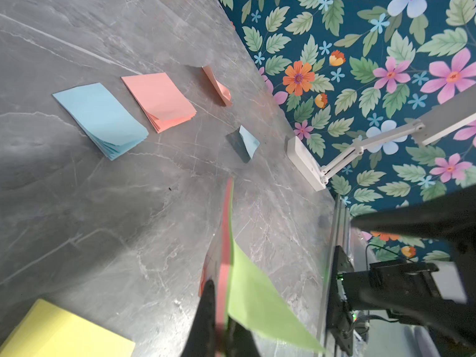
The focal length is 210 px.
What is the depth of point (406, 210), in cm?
13.4
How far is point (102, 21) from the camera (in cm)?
27.0
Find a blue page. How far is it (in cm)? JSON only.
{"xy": [95, 109], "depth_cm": 21.1}
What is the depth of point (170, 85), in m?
0.307
